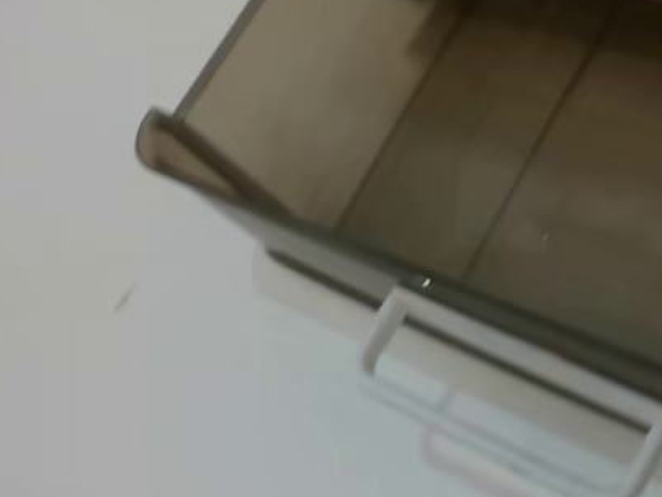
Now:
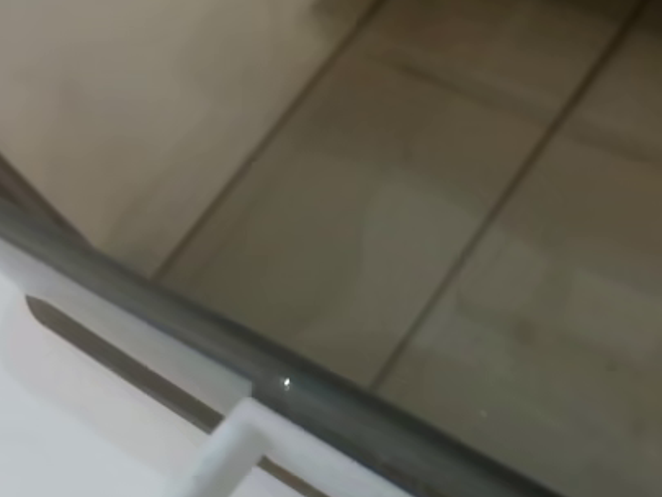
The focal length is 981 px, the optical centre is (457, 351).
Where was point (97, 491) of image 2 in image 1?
[286, 359]
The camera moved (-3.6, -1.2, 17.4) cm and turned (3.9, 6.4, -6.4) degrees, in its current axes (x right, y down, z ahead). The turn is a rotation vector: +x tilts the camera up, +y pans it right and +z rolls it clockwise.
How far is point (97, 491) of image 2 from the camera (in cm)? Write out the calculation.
Same point in image 1: (286, 359)
Lens distortion: small
Without the rotation = (286, 359) rotated by (-3.9, -6.4, 6.4) degrees = (166, 401)
Disparity in y = 401 - 491 = -90 px
Pixels from centre = 401 - 351 = 50 px
Depth = (focal length · move down - pixels from centre · move ahead) / disparity = (981 · (-1.2) - 50 · 17.4) / (-90) = (-1177.2 - 870) / (-90) = -2047.2 / (-90) = 22.7 cm
